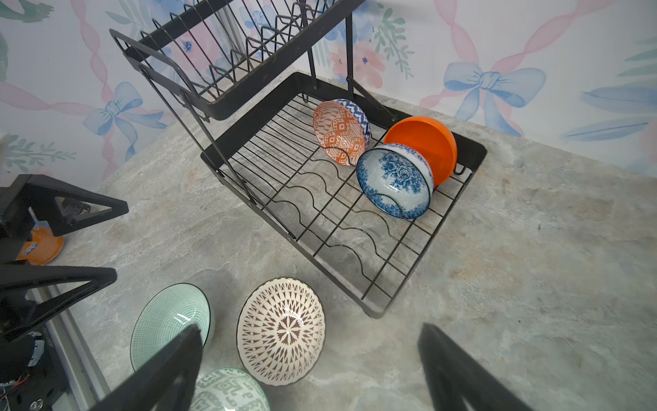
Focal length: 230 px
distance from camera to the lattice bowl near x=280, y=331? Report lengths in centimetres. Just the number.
32.4
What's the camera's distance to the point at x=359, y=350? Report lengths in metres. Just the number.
0.308
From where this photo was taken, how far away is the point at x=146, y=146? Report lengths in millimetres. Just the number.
597
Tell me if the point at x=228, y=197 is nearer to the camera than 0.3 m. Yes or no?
No
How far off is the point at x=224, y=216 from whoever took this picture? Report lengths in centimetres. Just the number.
44.8
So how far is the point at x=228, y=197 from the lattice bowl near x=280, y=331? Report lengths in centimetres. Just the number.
26.3
